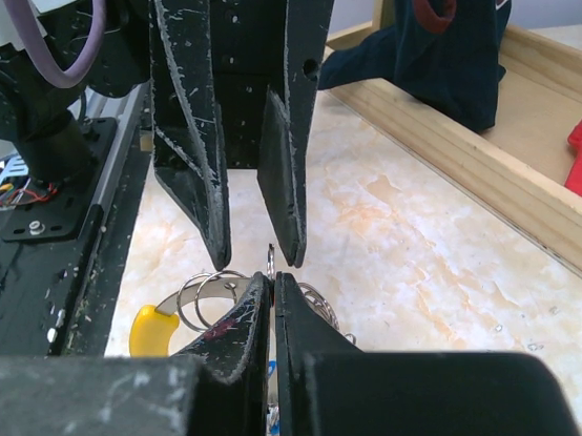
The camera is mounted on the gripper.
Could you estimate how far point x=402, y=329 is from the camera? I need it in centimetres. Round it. 30 centimetres
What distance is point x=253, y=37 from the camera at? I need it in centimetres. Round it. 18 centimetres
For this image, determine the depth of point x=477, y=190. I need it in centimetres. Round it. 38 centimetres
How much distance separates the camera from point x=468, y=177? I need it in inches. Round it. 15 inches
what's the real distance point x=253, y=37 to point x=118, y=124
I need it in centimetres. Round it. 40 centimetres
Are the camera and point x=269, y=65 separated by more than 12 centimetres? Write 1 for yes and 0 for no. 1
